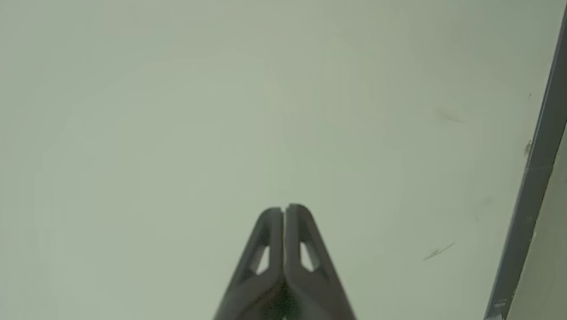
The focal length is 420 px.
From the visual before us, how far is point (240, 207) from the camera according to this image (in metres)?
0.647

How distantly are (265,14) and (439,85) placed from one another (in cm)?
26.6

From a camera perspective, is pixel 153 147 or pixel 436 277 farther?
pixel 436 277

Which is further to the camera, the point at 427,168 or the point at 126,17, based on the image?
the point at 427,168

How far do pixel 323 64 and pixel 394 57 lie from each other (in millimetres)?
98

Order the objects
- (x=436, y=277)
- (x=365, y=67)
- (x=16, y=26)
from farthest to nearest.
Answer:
(x=436, y=277), (x=365, y=67), (x=16, y=26)

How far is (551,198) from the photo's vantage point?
722mm

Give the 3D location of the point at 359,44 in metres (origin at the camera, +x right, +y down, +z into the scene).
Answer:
(0.098, -0.149, 0.568)

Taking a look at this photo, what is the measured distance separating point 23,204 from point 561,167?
826 millimetres

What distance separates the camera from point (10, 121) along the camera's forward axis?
523 mm

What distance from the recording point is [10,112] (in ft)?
1.700

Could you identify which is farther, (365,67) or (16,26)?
(365,67)

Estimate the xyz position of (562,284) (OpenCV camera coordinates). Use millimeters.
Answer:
(471, 209, 705)

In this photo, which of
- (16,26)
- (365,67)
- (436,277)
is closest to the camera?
(16,26)

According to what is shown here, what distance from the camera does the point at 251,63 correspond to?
553 millimetres

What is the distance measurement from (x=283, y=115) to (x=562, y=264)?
0.535m

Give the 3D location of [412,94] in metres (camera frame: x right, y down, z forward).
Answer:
(0.180, -0.091, 0.614)

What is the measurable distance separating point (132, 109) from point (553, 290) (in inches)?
29.51

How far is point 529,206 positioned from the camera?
0.748m

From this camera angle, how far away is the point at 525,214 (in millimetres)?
756

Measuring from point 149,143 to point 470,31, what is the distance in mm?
457

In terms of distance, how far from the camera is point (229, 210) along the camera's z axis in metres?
0.646

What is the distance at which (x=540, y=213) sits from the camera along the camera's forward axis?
750 mm
